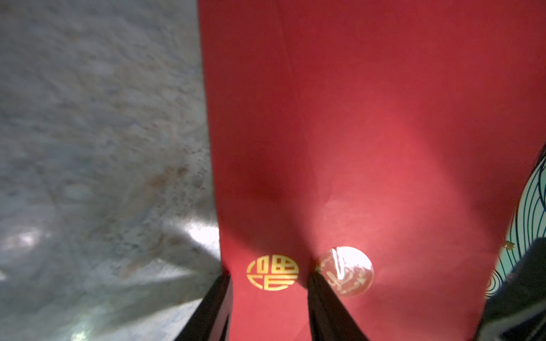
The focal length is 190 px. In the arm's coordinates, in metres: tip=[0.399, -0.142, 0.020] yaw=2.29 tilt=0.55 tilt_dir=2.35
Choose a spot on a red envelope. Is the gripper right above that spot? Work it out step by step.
Red envelope: pixel (376, 107)
Going straight down, the gripper lands at: (269, 281)
Offset right in the picture ≈ 0.035 m
Offset up in the picture ≈ 0.077 m
Picture right, in the arm's axes = (cos(yaw), sin(yaw)) = (cos(2.29), sin(2.29)) = (-0.659, 0.752)
Picture up, in the arm's axes = (-sin(yaw), cos(yaw)) = (-0.752, -0.659)
Move = offset right × picture right + offset up × picture up = 0.035 × (-0.659, 0.752) + 0.077 × (-0.752, -0.659) = (-0.081, -0.024) m
New position = tip + move = (0.399, -0.142) + (-0.081, -0.024) = (0.318, -0.166) m
Length of the move = √((-0.081)² + (-0.024)²) = 0.084 m
Lined up (within 0.02 m)? 0.084 ≥ 0.02, so no
